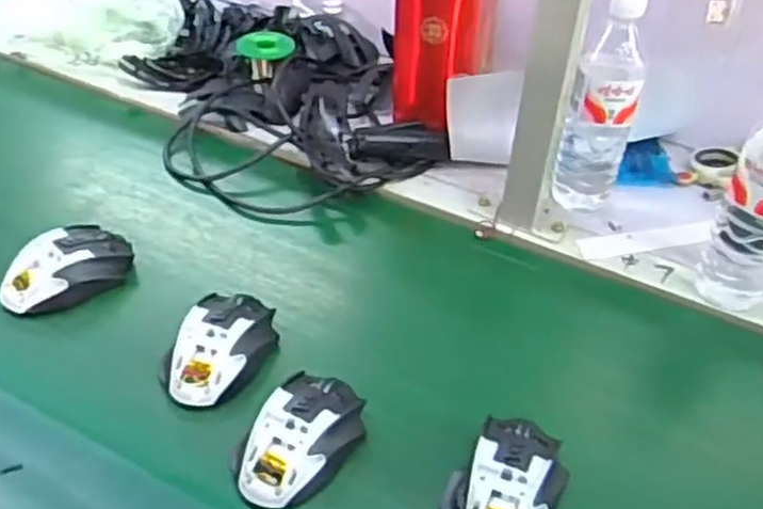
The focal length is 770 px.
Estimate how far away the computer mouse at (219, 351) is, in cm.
63.8
